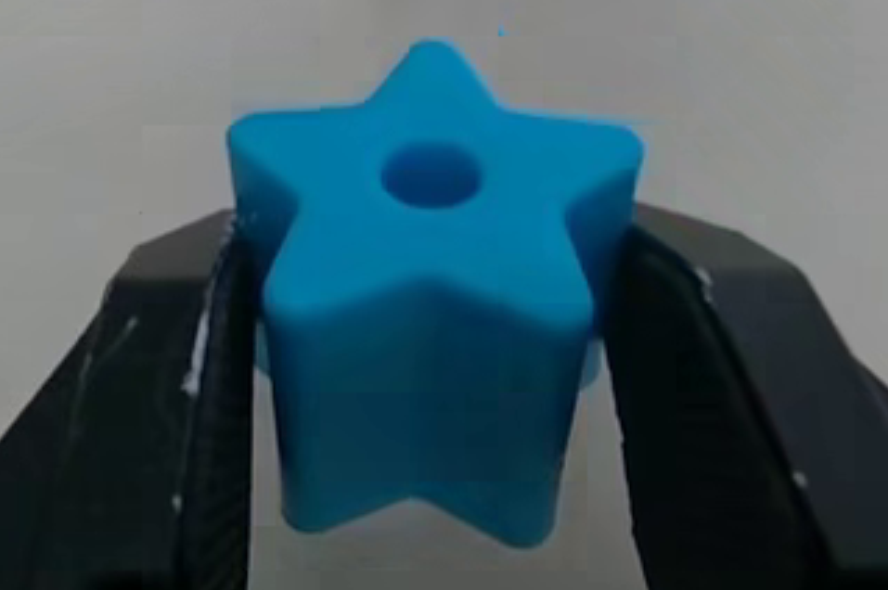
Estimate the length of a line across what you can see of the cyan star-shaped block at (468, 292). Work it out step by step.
Physical span ~ 2.5 cm
Edge pixels: (262, 276), (601, 303)
Apparent span = sqrt((601 - 262)**2 + (303 - 276)**2) = 340 px
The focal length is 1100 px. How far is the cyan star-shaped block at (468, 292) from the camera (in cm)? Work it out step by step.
Distance from the camera = focal length * physical span / apparent span = 1100 * 2.5 / 340 = 8.1 cm
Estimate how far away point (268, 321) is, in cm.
8.0
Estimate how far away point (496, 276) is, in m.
0.078
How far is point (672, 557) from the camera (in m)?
0.077
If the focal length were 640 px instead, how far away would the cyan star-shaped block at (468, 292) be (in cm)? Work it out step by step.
Distance from the camera = focal length * physical span / apparent span = 640 * 2.5 / 340 = 4.7 cm
